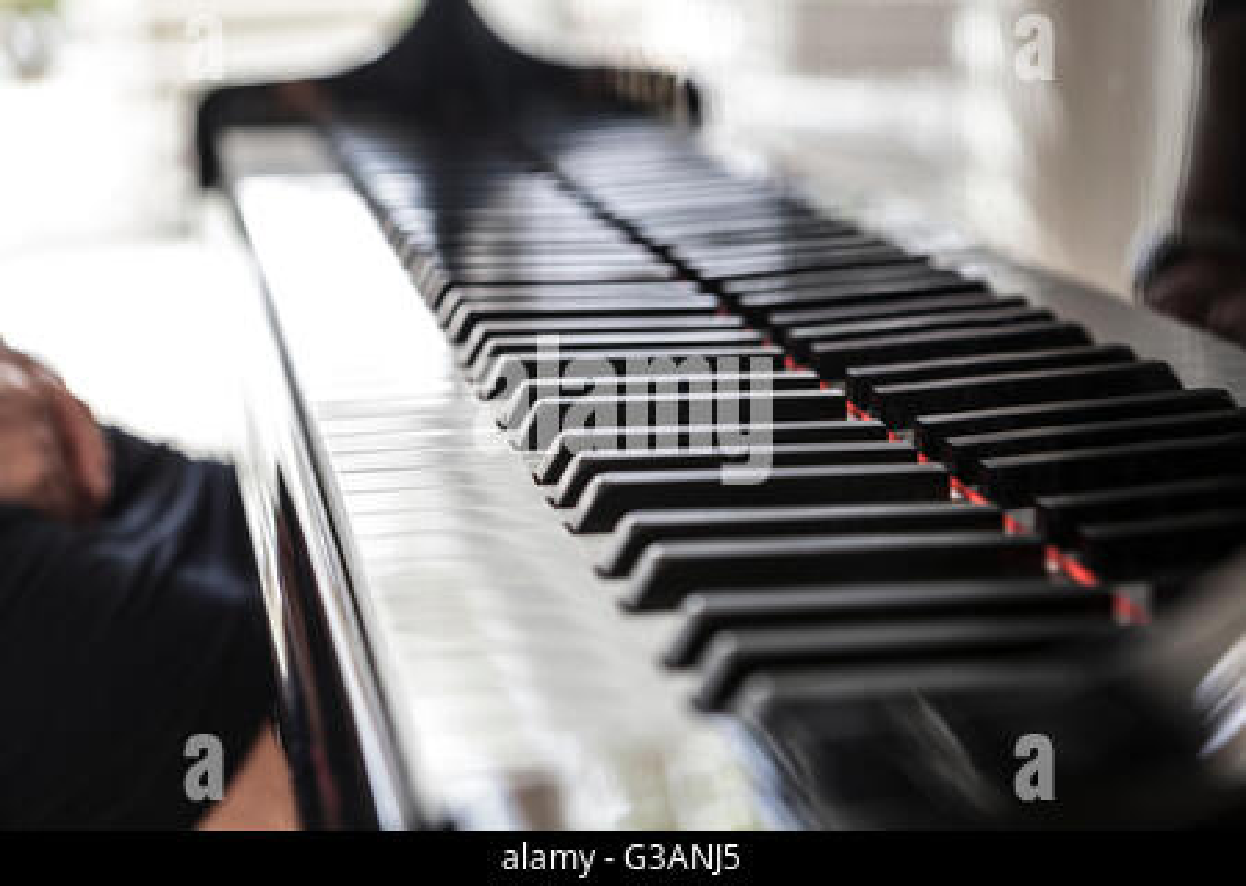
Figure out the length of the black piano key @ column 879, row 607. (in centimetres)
about 8 cm
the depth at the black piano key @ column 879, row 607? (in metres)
about 0.48 m
